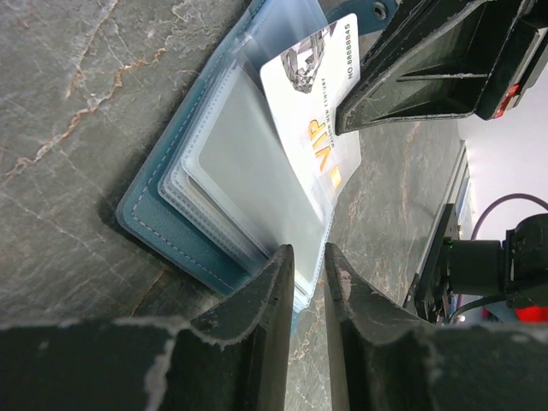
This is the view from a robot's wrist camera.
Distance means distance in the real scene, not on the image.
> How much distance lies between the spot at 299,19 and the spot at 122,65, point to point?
around 3.7 in
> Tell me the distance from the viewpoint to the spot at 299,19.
around 6.8 in
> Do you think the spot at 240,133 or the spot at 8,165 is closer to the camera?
the spot at 8,165
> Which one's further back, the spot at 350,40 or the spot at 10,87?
the spot at 350,40
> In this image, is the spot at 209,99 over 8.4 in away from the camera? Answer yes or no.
no
